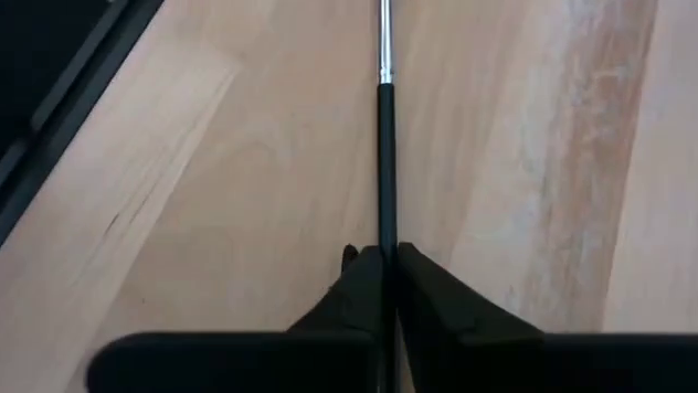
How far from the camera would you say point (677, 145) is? 9.4 cm
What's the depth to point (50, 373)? 8.2 cm
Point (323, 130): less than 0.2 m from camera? yes
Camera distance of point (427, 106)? 9.6 cm
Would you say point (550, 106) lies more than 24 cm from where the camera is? no
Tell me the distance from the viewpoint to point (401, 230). 8.9 cm
